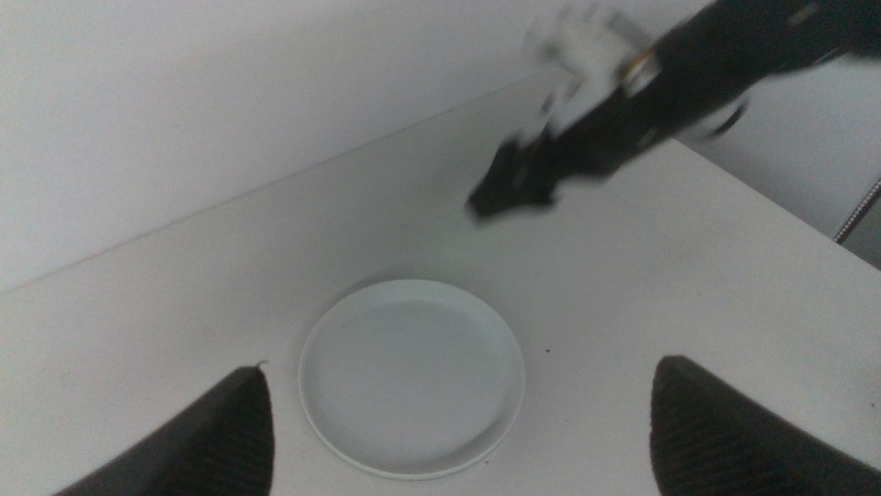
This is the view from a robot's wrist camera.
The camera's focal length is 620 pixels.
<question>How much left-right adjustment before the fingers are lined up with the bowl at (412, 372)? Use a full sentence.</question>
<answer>Taken left-right from the claw, the bowl at (412, 372) is located 29 millimetres to the left.</answer>
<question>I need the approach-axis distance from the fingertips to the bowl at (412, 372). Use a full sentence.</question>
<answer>Depth-wise, along the approach, the bowl at (412, 372) lies in front of the fingers by 369 millimetres.</answer>
